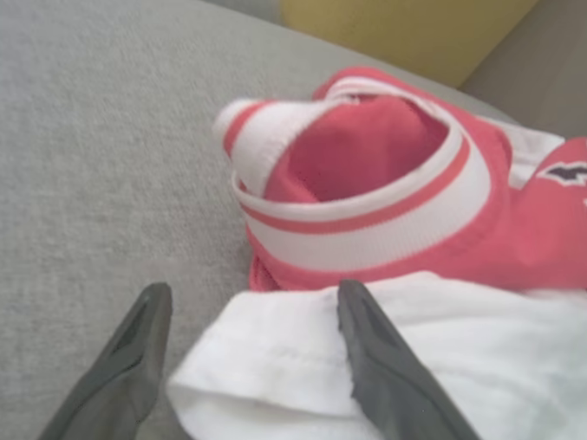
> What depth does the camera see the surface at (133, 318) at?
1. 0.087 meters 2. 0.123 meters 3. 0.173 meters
1.
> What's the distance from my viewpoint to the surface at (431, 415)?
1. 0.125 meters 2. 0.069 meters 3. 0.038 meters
2.
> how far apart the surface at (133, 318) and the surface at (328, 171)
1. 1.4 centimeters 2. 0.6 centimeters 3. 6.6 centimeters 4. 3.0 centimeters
3.
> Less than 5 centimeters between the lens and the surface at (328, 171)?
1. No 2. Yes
1.
